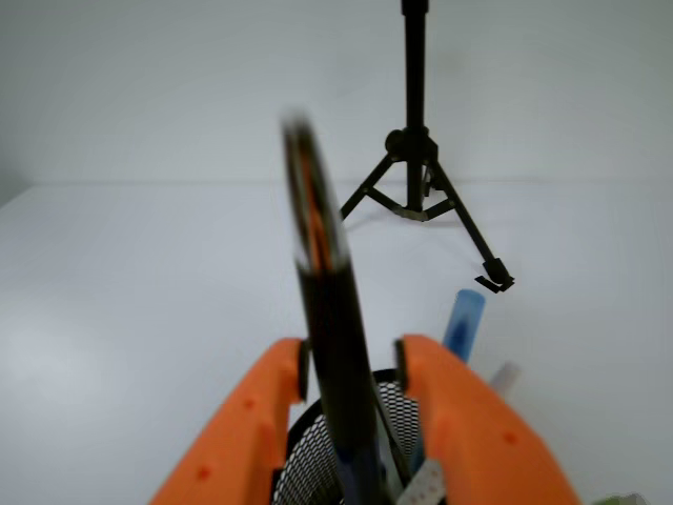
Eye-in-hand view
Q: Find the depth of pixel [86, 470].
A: 8.7 inches
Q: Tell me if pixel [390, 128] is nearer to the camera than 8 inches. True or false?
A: false
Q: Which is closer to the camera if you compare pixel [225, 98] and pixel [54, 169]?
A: pixel [225, 98]
